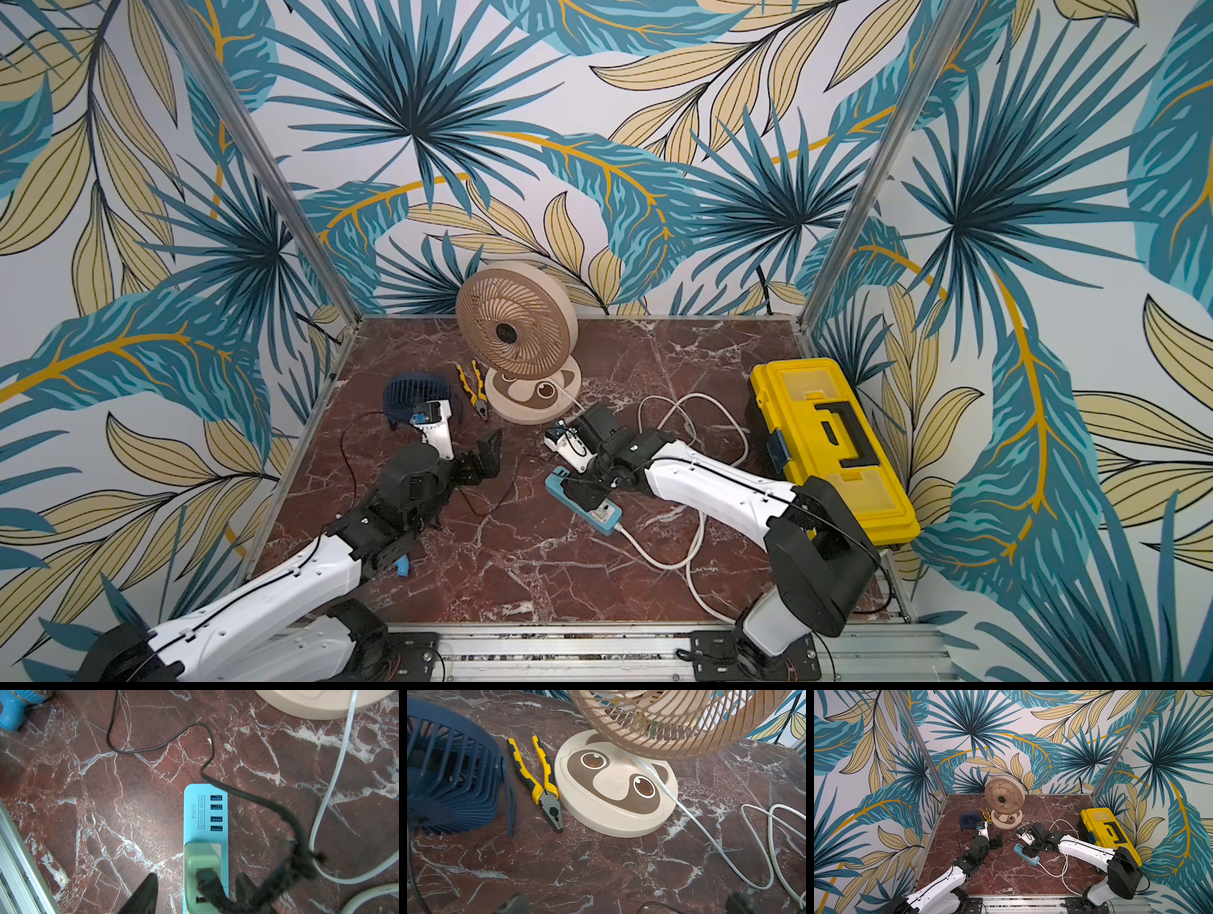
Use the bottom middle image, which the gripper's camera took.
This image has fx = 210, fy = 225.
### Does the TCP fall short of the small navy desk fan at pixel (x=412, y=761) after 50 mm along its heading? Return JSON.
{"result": true}

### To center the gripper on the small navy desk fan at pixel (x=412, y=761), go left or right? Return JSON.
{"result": "left"}

